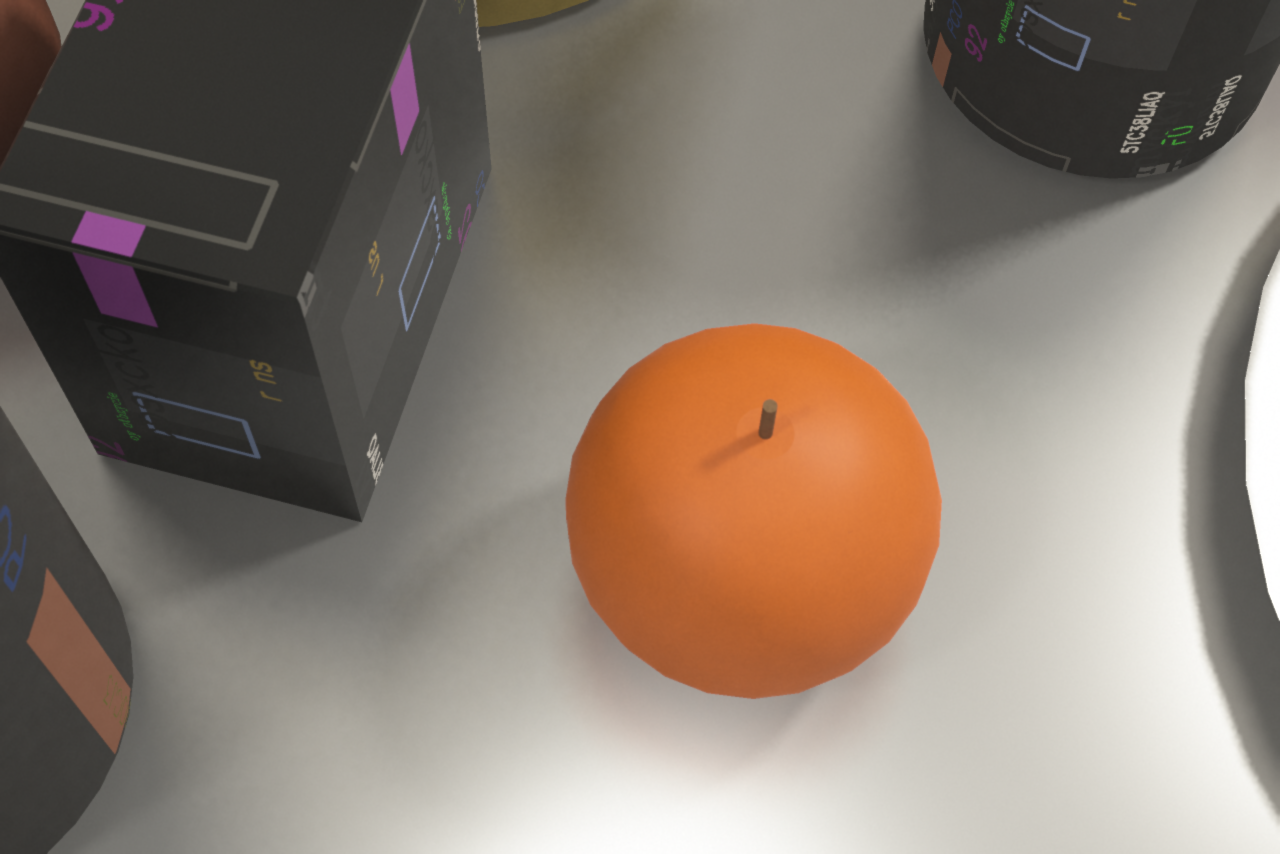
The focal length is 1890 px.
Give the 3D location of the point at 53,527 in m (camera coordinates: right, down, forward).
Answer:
(-0.097, 0.017, 0.313)

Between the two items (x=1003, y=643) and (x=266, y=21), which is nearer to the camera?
(x=266, y=21)

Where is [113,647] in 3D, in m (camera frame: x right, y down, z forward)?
(-0.097, 0.040, 0.347)

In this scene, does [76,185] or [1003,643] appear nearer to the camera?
[76,185]

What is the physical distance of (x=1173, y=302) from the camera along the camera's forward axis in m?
0.41

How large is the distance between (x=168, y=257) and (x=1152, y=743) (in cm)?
20.5

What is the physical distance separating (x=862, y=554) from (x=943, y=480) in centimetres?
7.3

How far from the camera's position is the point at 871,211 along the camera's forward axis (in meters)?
0.42

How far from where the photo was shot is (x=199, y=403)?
35.1 centimetres

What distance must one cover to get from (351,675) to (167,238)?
0.333 feet

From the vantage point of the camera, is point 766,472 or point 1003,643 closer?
point 766,472

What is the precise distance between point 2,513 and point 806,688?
142 millimetres

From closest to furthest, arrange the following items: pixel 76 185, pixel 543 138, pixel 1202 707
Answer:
pixel 76 185 < pixel 1202 707 < pixel 543 138

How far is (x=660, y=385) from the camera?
0.33 m

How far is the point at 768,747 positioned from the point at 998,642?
0.05 metres

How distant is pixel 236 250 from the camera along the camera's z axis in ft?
1.01

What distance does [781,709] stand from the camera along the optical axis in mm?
367

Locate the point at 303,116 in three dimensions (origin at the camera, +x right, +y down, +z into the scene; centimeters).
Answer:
(-5.7, -5.3, 32.0)

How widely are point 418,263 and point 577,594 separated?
0.07m

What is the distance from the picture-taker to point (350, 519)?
38.3cm

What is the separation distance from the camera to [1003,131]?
0.42 m

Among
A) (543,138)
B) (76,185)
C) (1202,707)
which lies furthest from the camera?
(543,138)

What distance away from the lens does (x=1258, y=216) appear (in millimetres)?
420
